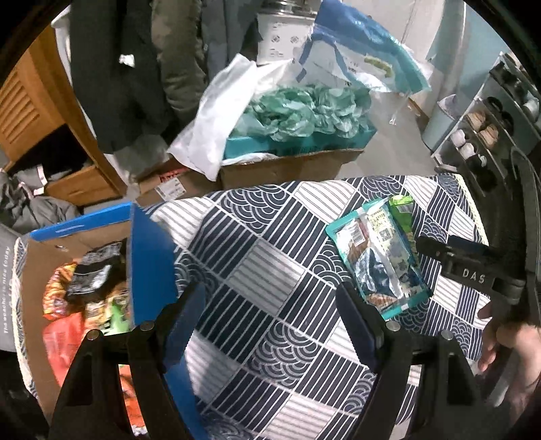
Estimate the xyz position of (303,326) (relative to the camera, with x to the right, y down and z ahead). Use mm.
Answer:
(41, 119, 228)

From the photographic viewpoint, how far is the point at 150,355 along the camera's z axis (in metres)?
0.054

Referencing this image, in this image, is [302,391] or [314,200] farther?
[314,200]

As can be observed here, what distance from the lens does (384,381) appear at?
43 mm

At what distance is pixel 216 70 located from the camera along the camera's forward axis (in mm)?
294

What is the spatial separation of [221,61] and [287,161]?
246 mm

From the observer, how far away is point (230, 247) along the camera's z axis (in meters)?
0.249

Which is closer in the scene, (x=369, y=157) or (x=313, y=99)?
(x=313, y=99)

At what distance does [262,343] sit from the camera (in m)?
0.211

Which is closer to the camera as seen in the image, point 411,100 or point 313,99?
point 313,99

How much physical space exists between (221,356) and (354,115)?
0.440 m

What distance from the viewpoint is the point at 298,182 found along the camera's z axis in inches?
11.25

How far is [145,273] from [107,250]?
0.081 metres

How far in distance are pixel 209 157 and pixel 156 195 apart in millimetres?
292

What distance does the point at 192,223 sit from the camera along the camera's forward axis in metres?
0.258

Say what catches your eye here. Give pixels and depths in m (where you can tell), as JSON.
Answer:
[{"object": "cardboard box", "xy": [37, 257]}, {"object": "green packet", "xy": [402, 210], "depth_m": 0.250}, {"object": "bench", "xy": [257, 257], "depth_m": 0.252}]

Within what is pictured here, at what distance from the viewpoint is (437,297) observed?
251 millimetres

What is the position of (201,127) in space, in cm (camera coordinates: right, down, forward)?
(-12.2, -18.0, 32.5)
